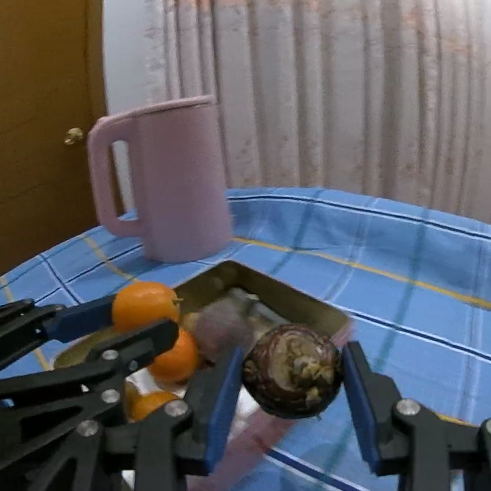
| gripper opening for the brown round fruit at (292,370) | 3.6 cm. |
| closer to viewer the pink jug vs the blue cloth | The blue cloth. |
